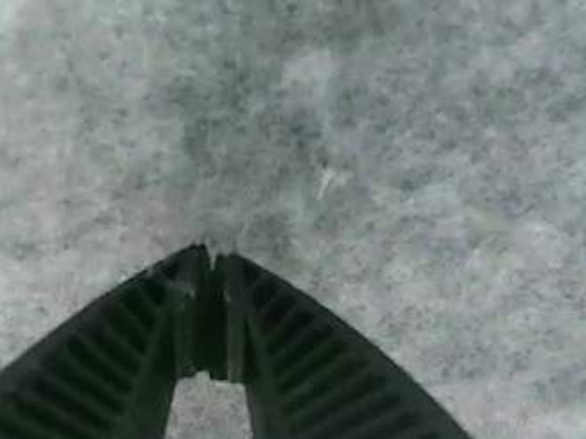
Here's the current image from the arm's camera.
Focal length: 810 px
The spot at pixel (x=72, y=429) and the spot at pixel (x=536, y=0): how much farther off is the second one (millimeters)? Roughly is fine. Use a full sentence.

With the spot at pixel (x=72, y=429) set to zero depth, the spot at pixel (x=536, y=0) sits at 33 millimeters.

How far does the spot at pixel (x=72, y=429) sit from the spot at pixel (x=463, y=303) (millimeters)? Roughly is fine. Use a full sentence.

The 3D distance between the spot at pixel (x=463, y=303) and the spot at pixel (x=72, y=429) comes to 74 millimeters.

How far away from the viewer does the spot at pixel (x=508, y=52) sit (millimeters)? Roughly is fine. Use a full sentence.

The camera sees the spot at pixel (x=508, y=52) at a depth of 130 millimeters.

